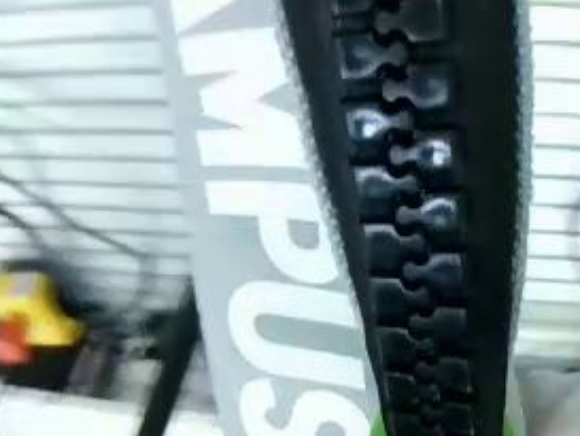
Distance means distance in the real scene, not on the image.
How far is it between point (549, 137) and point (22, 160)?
46.3 cm

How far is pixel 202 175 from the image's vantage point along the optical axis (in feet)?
0.52

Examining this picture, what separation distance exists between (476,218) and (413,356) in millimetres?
21

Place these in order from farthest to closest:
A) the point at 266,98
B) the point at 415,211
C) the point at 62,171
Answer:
the point at 62,171
the point at 266,98
the point at 415,211

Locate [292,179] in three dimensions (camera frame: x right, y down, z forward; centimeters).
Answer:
(0.0, -0.7, 15.1)

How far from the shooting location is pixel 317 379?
164 millimetres

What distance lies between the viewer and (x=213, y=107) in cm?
15.3

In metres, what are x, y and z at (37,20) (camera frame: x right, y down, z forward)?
(-0.203, -0.154, 0.578)

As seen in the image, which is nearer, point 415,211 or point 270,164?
point 415,211

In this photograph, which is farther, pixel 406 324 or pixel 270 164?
pixel 270 164

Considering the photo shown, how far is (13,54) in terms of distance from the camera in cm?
60.6

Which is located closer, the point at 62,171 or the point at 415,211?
the point at 415,211

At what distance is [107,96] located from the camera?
61.7 centimetres

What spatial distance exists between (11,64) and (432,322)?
59.8 cm

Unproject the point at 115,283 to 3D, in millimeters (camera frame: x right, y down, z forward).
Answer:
(-181, 67, 785)

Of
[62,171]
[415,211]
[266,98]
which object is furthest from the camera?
[62,171]

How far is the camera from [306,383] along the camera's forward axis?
16.6 centimetres

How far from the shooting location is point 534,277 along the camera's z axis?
0.65 m

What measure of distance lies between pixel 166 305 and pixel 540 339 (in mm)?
376

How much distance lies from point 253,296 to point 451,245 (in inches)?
3.37

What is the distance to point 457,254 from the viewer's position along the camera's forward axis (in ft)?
0.28

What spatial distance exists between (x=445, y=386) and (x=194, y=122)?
0.272 feet

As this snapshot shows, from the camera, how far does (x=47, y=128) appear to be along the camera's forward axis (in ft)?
2.15
